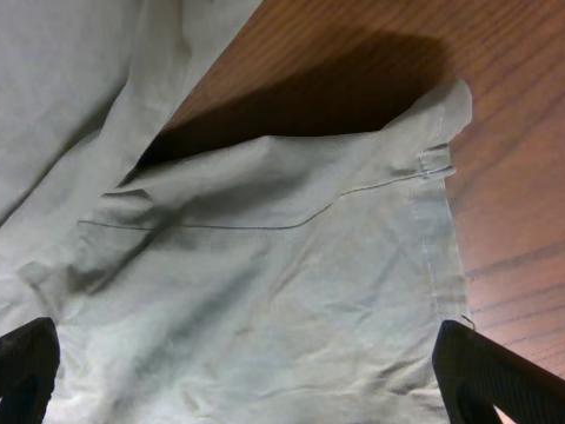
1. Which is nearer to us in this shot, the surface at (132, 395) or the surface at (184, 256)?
the surface at (184, 256)
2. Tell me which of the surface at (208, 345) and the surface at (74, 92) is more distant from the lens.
the surface at (208, 345)
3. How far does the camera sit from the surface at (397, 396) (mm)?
250 mm
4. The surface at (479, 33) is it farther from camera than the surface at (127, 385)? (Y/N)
N
